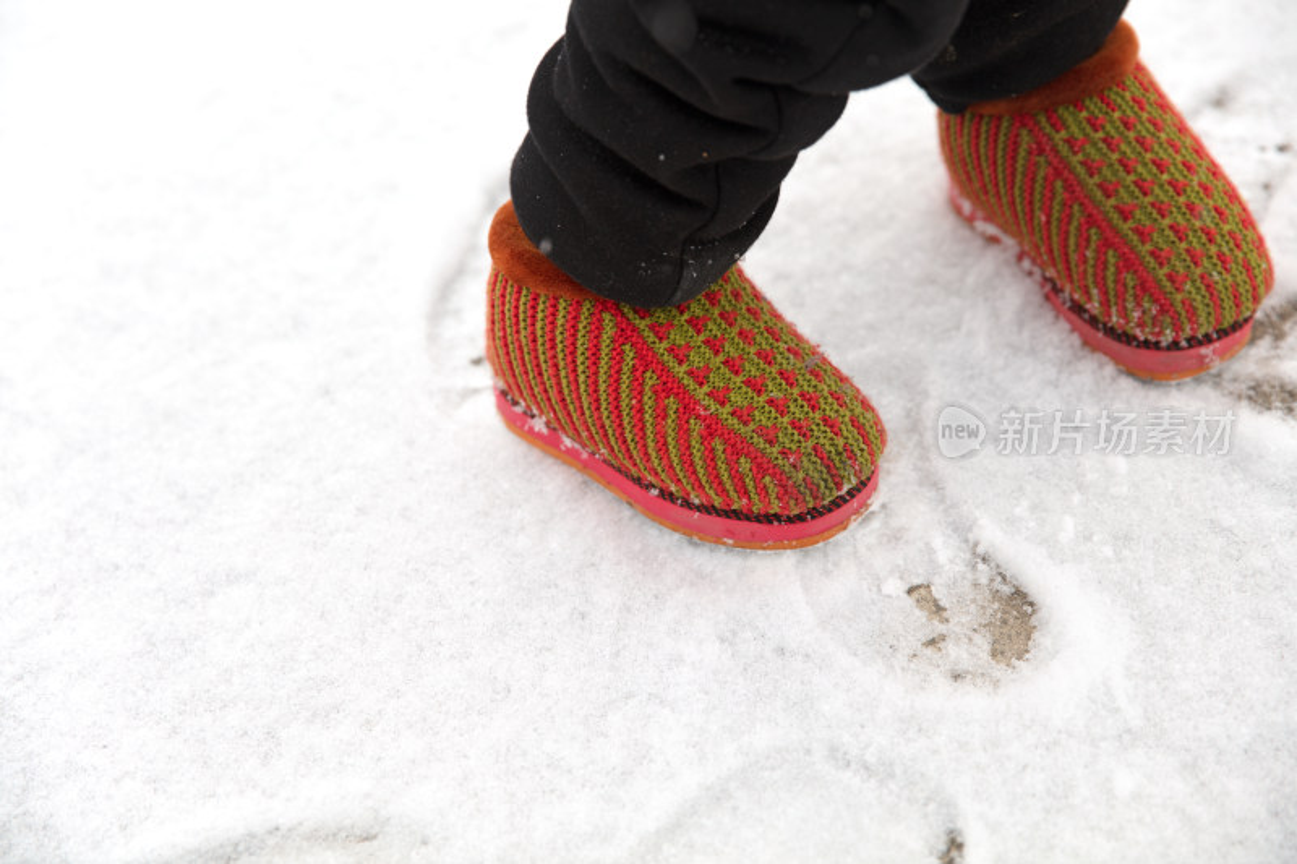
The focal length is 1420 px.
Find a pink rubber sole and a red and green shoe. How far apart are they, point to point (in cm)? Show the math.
Pink rubber sole: at (681, 513), depth ≈ 50.8 cm
Red and green shoe: at (681, 402), depth ≈ 48.9 cm
Difference in the image plane ≈ 3.9 cm
Depth difference = 50.8 − 48.9 = 1.9 cm
Distance = √(difference in the image plane² + depth difference²) = √(3.9² + 1.9²) = 4.3 cm
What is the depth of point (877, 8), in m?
0.386
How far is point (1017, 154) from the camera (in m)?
0.547
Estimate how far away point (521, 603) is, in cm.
50.2
